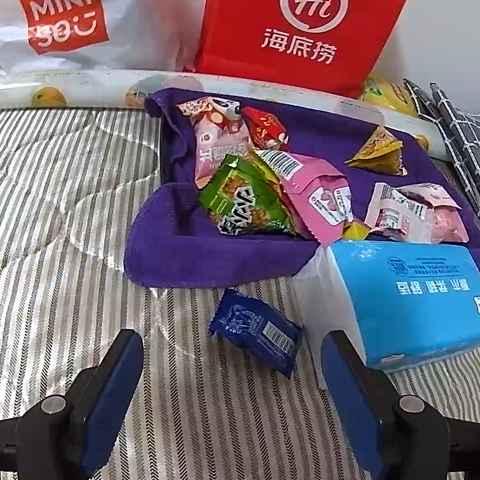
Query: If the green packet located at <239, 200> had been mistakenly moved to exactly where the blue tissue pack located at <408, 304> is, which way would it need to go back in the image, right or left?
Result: left
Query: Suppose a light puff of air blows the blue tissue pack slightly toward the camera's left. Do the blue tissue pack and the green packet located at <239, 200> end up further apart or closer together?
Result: closer together
